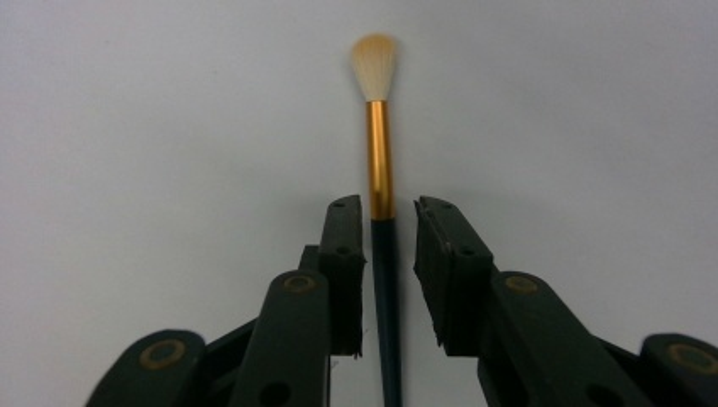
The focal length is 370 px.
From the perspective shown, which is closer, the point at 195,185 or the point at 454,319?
the point at 454,319

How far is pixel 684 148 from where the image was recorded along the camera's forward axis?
112mm

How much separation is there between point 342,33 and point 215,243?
0.258 ft

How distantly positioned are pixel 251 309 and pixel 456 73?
0.337 feet

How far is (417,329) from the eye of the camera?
12.8cm

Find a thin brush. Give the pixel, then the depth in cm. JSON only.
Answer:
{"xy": [381, 160], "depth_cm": 10.9}

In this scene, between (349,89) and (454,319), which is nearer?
(454,319)

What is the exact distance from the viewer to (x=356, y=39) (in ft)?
0.355

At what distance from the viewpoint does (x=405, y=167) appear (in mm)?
116

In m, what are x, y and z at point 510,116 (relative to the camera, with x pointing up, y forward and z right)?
(0.026, 0.112, 0.046)

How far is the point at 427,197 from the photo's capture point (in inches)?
4.10

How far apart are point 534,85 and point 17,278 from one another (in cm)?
18.5

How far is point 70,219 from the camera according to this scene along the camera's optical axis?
12.4 centimetres

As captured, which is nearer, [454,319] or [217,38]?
[454,319]

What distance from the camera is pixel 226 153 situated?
11.7 cm

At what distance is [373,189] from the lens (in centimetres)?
10.7

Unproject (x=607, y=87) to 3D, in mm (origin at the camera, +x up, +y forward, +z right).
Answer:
(34, 109, 74)
